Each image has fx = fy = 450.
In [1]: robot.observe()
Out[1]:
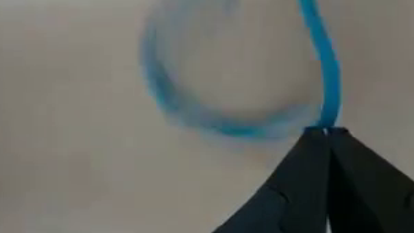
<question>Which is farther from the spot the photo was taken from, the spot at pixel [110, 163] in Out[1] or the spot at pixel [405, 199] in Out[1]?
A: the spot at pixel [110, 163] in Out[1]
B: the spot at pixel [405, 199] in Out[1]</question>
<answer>A</answer>
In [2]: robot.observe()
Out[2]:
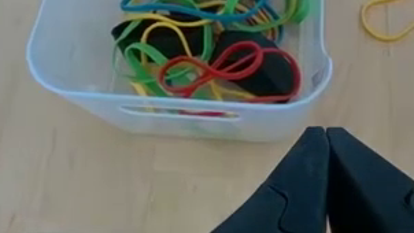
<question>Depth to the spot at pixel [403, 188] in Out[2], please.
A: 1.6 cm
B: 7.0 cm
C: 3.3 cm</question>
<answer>B</answer>
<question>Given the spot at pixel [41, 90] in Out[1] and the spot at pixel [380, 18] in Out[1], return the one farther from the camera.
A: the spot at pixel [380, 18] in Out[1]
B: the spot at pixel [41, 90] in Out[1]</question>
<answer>B</answer>
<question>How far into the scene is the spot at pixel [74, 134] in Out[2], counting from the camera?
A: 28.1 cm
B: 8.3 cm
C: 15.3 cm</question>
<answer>A</answer>
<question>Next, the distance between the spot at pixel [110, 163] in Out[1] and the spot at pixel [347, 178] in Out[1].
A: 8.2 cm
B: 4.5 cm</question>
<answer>A</answer>
